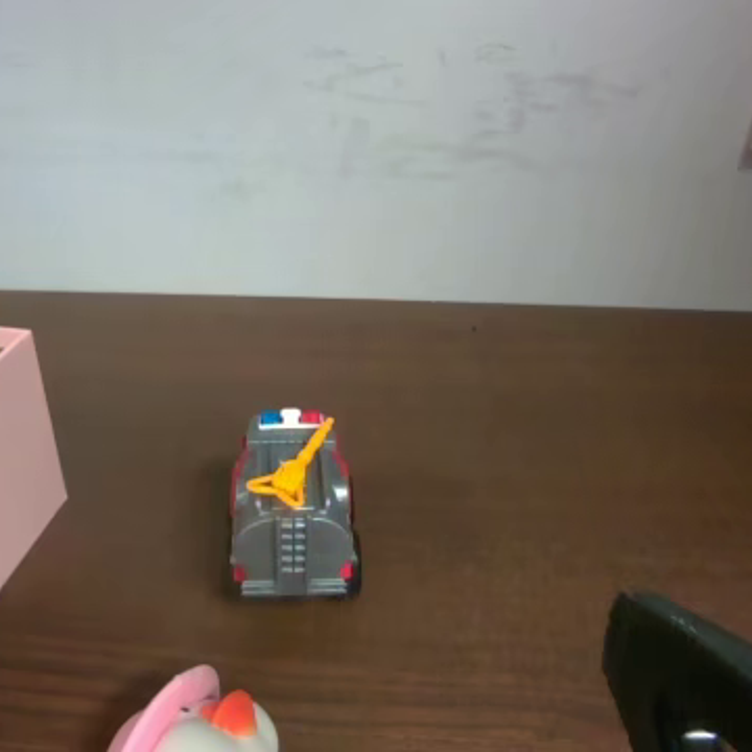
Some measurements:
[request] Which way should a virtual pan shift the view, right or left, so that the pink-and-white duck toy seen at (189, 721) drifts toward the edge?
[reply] right
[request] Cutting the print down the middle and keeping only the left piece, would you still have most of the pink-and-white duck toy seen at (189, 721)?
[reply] yes
